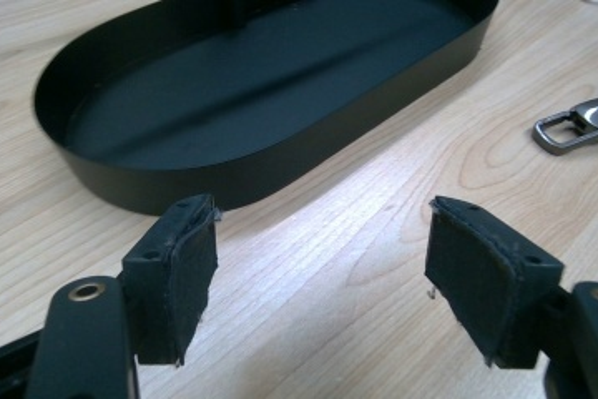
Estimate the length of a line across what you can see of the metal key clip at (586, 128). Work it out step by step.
True size: about 2.2 cm
Endpoints: (578, 104), (591, 144)
Apparent size = sqrt((591 - 578)^2 + (144 - 104)^2) = 42 px
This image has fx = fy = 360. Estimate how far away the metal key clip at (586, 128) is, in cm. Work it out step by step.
Distance from the camera = focal length * true size / apparent size = 360 * 2.2 / 42 = 18.9 cm
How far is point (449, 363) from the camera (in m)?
0.12
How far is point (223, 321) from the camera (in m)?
0.13
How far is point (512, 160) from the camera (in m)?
0.18
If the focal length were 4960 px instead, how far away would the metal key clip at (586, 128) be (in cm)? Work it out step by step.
Distance from the camera = focal length * true size / apparent size = 4960 * 2.2 / 42 = 259.8 cm
